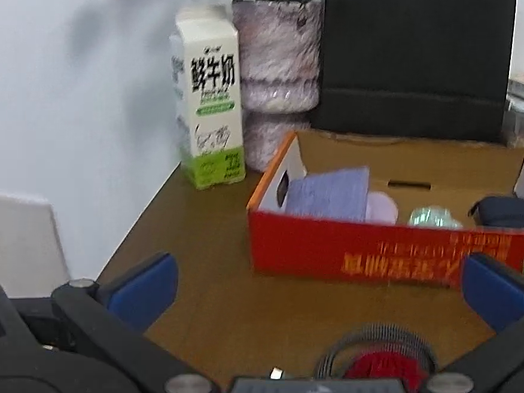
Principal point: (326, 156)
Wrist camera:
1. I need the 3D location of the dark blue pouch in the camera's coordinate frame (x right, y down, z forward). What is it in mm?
209, 74, 469
